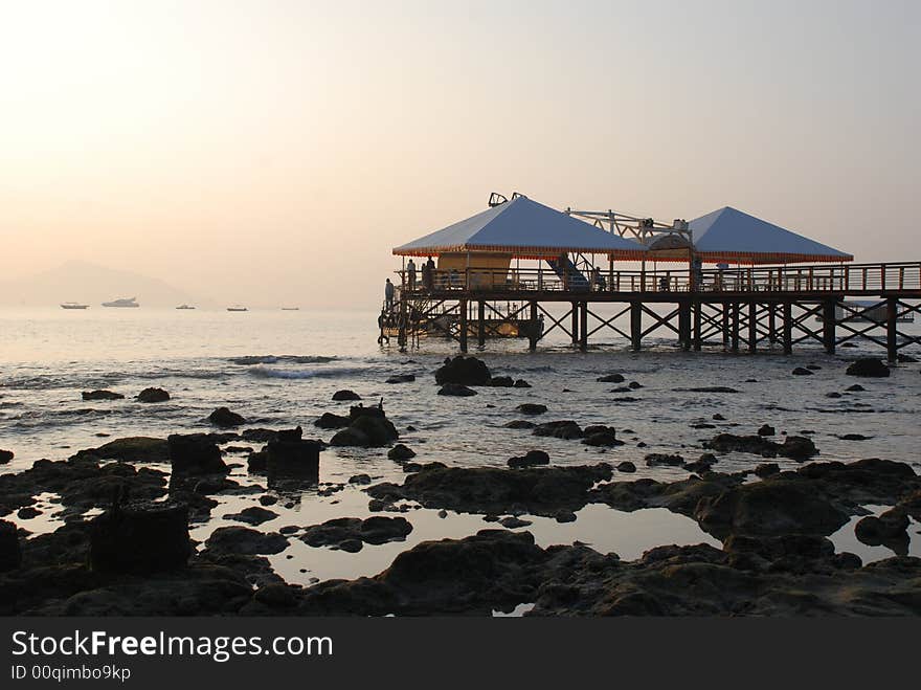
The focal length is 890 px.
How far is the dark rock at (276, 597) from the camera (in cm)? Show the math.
Endpoints: (254, 596), (298, 596)
Real size ~ 33.2 cm
Size in pixels = 298 - 254 = 44 px
Depth = focal length * real size / size in pixels = 890 * 33.2 / 44 = 671.5 cm
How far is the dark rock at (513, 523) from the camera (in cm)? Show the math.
Endpoints: (499, 522), (531, 522)
Real size ~ 35.1 cm
Size in pixels = 531 - 499 = 32 px
Depth = focal length * real size / size in pixels = 890 * 35.1 / 32 = 976.2 cm
